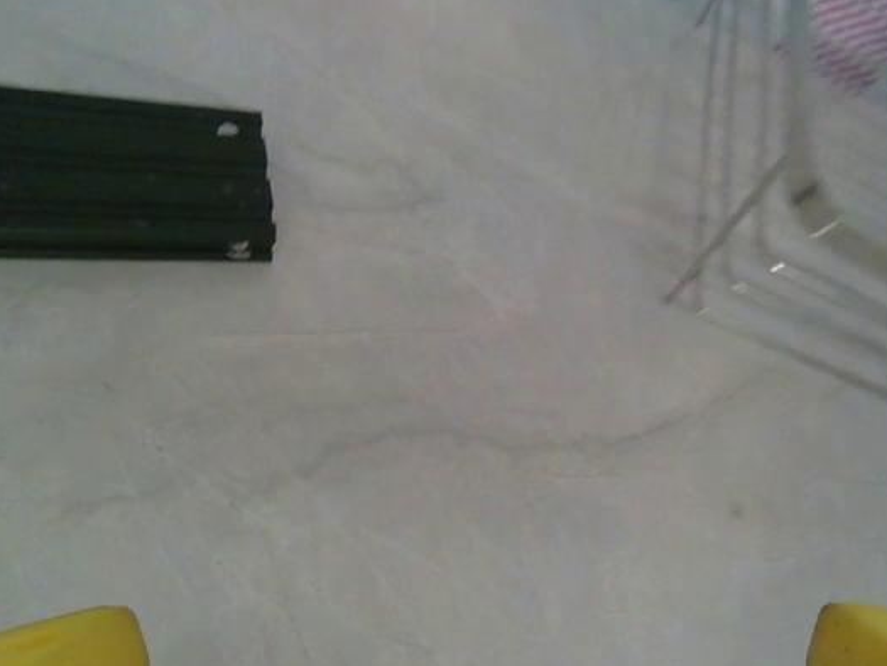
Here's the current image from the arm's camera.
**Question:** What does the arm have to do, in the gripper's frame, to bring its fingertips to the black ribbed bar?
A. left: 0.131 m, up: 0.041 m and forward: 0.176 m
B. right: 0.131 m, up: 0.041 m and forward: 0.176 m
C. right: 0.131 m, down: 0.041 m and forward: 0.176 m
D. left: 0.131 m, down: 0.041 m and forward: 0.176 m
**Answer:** A

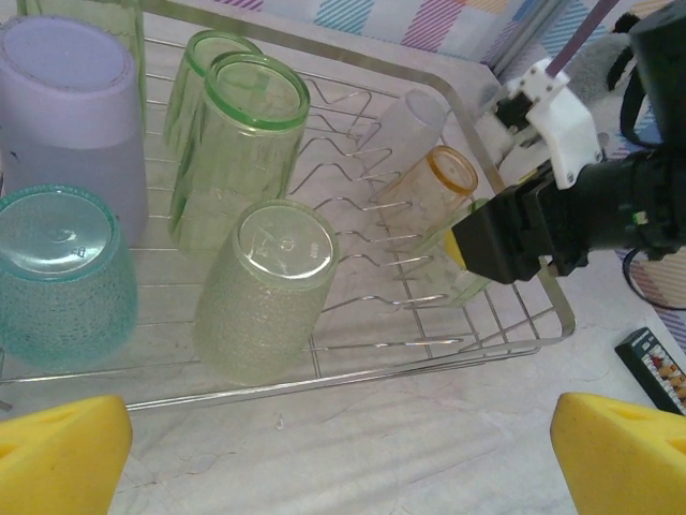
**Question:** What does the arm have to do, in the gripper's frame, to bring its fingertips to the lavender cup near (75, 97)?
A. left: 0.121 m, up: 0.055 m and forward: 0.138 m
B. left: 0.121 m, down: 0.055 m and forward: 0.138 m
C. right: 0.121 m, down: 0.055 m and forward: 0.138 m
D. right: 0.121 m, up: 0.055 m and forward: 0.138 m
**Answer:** A

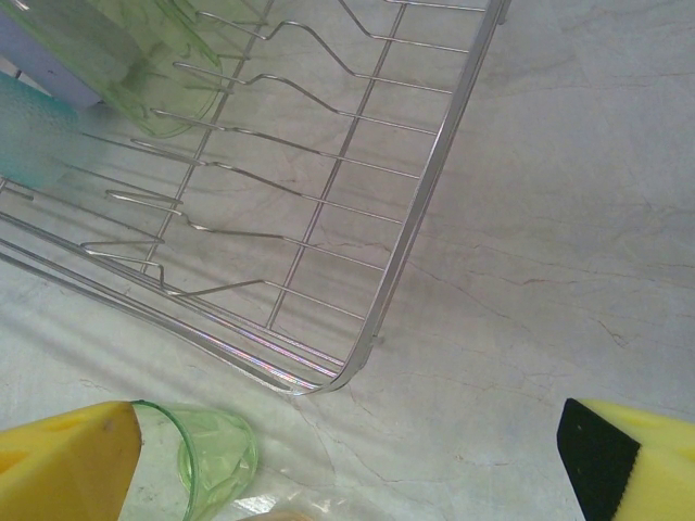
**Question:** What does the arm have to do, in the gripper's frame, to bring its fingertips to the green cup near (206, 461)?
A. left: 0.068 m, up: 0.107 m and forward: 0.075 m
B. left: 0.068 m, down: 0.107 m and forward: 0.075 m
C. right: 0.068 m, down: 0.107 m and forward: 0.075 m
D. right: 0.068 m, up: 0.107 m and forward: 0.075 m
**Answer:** B

